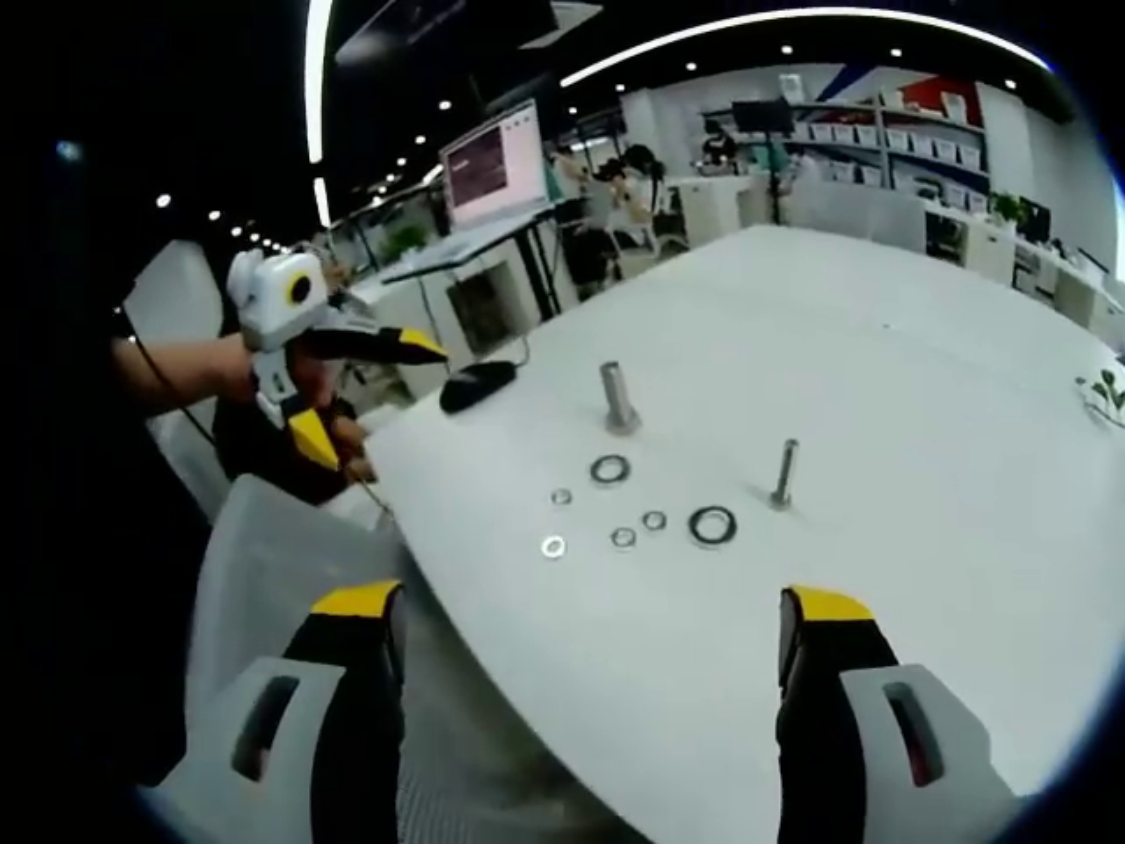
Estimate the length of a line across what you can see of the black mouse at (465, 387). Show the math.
Physical span ≈ 10.6 cm
Edge pixels: (440, 403), (508, 362)
Span in pixels = √((508 - 440)² + (403 - 362)²) = 79 px
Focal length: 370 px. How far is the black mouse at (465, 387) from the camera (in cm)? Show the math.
Distance = focal length × physical span / span in pixels = 370 × 10.6 / 79 = 49.6 cm
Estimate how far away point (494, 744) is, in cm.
16.4
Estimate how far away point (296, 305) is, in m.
0.230
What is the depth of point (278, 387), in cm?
21.4
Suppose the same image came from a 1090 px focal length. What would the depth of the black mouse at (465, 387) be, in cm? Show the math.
Distance = focal length × physical span / span in pixels = 1090 × 10.6 / 79 = 146.3 cm
